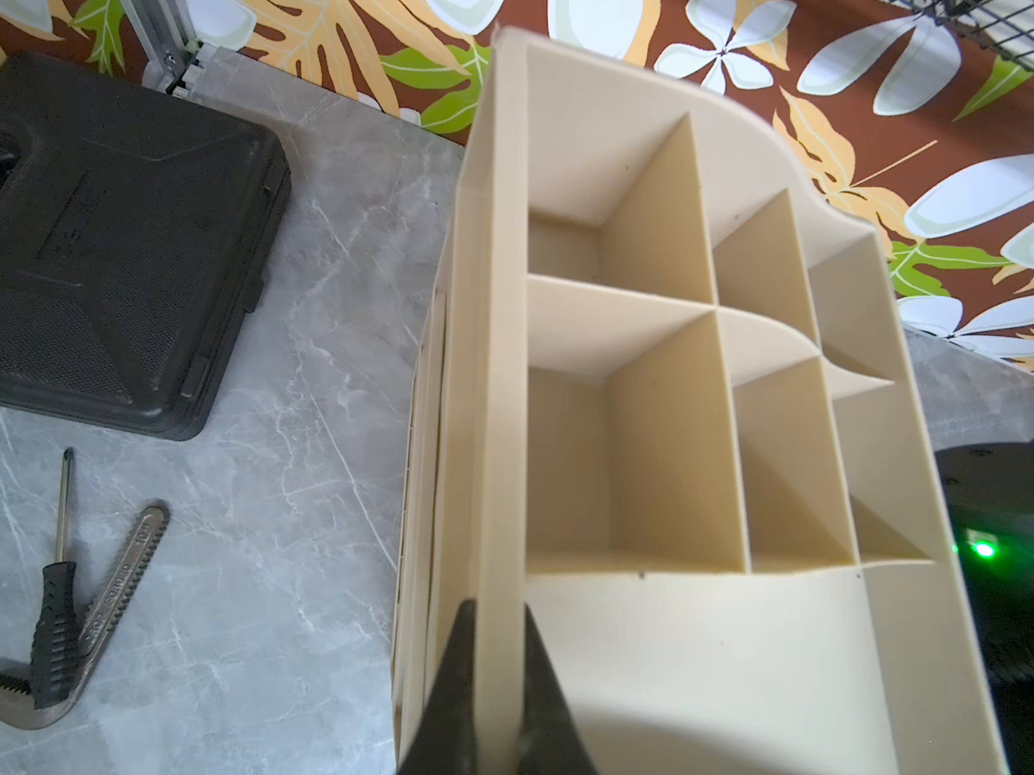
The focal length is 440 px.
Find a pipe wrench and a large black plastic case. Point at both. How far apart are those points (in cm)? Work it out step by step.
Pipe wrench: pixel (101, 604), depth ≈ 27.7 cm
Large black plastic case: pixel (73, 247), depth ≈ 28.0 cm
Offset across the image ≈ 21.5 cm
Depth offset = 28.0 − 27.7 = 0.3 cm
Straight-line distance = √(offset across the image² + depth offset²) = √(21.5² + 0.3²) = 21.5 cm
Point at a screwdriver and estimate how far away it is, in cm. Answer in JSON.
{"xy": [54, 590], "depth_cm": 26.5}
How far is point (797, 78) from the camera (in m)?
0.358
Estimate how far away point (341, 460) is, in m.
0.342
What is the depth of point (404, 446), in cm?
35.7
